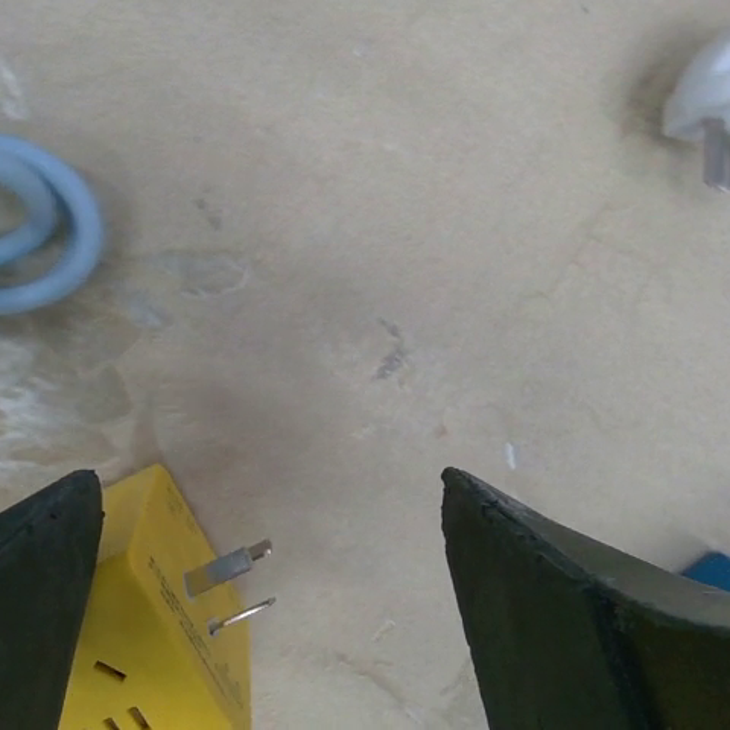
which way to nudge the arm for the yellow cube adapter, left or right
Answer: left
